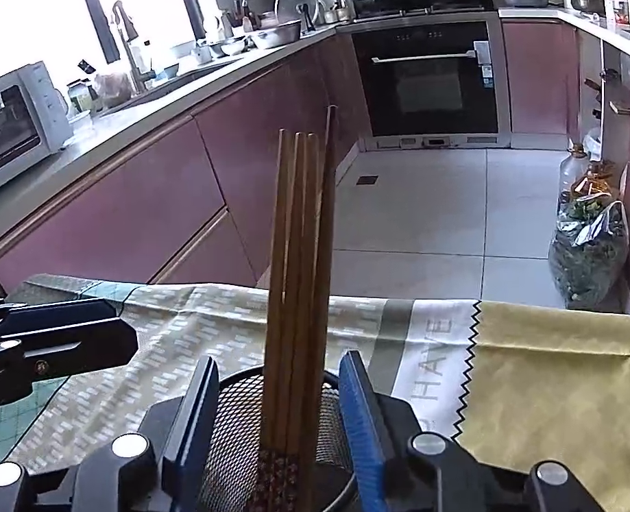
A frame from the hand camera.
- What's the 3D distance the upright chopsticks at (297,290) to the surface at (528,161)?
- 2226 millimetres or so.
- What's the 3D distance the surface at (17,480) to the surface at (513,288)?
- 1467 millimetres or so.
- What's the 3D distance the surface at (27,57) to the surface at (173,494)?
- 1727 millimetres or so.
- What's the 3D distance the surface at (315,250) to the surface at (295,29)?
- 1781 millimetres or so.
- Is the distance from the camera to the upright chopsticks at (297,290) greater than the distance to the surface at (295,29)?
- nope
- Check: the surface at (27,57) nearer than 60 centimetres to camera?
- nope
